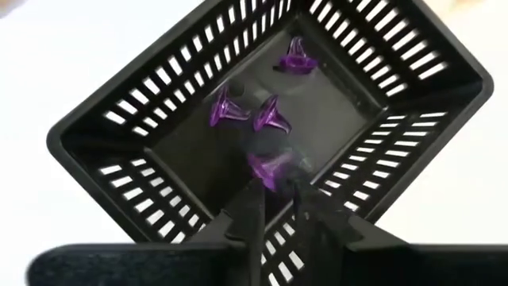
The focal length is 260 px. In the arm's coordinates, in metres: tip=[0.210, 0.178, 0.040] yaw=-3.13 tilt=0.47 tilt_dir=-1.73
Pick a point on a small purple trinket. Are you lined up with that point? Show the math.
Small purple trinket: pixel (268, 117)
Spot straight below the gripper: (268, 186)
Gap right in the picture ~ 0.000 m
Gap up in the picture ~ 0.040 m
Picture right, in the arm's axes = (cos(yaw), sin(yaw)) = (cos(-3.13), sin(-3.13)) = (-1.000, -0.012)
Picture up, in the arm's axes = (-sin(yaw), cos(yaw)) = (0.012, -1.000)
Move = gap right * picture right + gap up * picture up = 0.000 * (-1.000, -0.012) + 0.040 * (0.012, -1.000) = (0.000, -0.040) m
Goal = tip + move = (0.210, 0.178) + (0.000, -0.040) = (0.210, 0.138) m
Length of the move = sqrt(0.000**2 + (-0.040)**2) = 0.040 m
Lined up (within 0.02 m)? 0.040 >= 0.02, so no
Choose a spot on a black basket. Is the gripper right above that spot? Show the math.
Black basket: pixel (398, 86)
Spot straight below the gripper: (268, 186)
Gap right in the picture ~ 0.074 m
Gap up in the picture ~ 0.056 m
Picture right, in the arm's axes = (cos(yaw), sin(yaw)) = (cos(-3.13), sin(-3.13)) = (-1.000, -0.012)
Picture up, in the arm's axes = (-sin(yaw), cos(yaw)) = (0.012, -1.000)
Move = gap right * picture right + gap up * picture up = 0.074 * (-1.000, -0.012) + 0.056 * (0.012, -1.000) = (-0.073, -0.057) m
Goal = tip + move = (0.210, 0.178) + (-0.073, -0.057) = (0.137, 0.121) m
Length of the move = sqrt((-0.073)**2 + (-0.057)**2) = 0.093 m
Lined up (within 0.02 m)? 0.093 >= 0.02, so no
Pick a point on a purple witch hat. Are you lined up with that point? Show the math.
Purple witch hat: pixel (297, 63)
Spot straight below the gripper: (268, 186)
Gap right in the picture ~ 0.018 m
Gap up in the picture ~ 0.073 m
Picture right, in the arm's axes = (cos(yaw), sin(yaw)) = (cos(-3.13), sin(-3.13)) = (-1.000, -0.012)
Picture up, in the arm's axes = (-sin(yaw), cos(yaw)) = (0.012, -1.000)
Move = gap right * picture right + gap up * picture up = 0.018 * (-1.000, -0.012) + 0.073 * (0.012, -1.000) = (-0.017, -0.073) m
Goal = tip + move = (0.210, 0.178) + (-0.017, -0.073) = (0.193, 0.105) m
Length of the move = sqrt((-0.017)**2 + (-0.073)**2) = 0.075 m
Lined up (within 0.02 m)? 0.075 >= 0.02, so no
